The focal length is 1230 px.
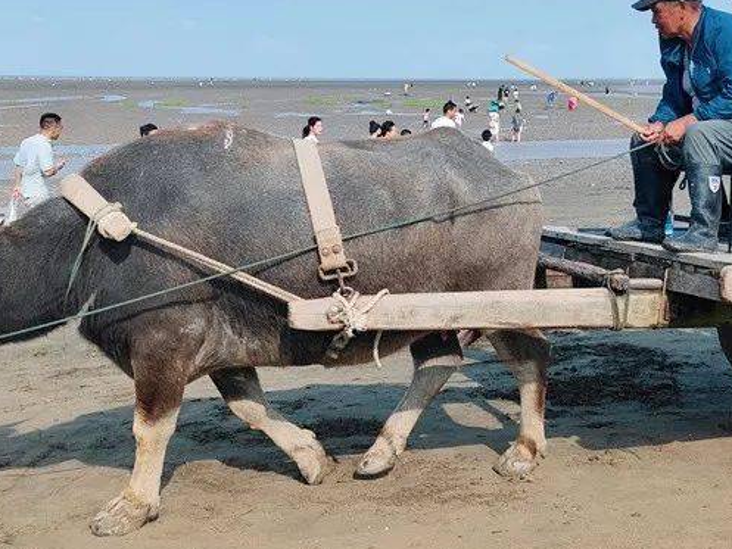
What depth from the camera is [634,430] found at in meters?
6.55

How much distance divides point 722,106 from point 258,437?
307 cm

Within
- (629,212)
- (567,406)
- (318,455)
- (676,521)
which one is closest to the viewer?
(676,521)

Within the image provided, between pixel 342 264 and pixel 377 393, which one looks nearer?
pixel 342 264

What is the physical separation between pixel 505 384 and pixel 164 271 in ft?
9.91

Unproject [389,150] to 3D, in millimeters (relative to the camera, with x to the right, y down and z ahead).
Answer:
(115, -596, 5936)

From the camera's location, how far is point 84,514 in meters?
5.78

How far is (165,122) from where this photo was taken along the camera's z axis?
135ft

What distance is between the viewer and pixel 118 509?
219 inches

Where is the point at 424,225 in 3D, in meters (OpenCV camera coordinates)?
(0.27, -0.23, 5.72)

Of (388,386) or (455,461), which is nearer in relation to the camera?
(455,461)

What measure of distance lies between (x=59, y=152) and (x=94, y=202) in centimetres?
2510

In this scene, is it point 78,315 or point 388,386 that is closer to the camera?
point 78,315

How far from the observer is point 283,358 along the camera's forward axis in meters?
5.76

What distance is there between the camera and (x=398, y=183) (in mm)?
5764

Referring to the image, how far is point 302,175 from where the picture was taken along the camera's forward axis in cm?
565

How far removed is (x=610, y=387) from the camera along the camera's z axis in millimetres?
7531

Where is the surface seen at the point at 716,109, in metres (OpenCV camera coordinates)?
(1.69, -0.80, 5.77)

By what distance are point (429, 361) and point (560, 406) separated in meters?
1.29

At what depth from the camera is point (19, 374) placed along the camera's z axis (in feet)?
29.0

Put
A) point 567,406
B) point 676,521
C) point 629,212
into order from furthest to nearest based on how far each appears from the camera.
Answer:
point 629,212
point 567,406
point 676,521

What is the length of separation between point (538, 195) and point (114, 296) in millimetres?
2038

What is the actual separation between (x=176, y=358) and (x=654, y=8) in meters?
2.82
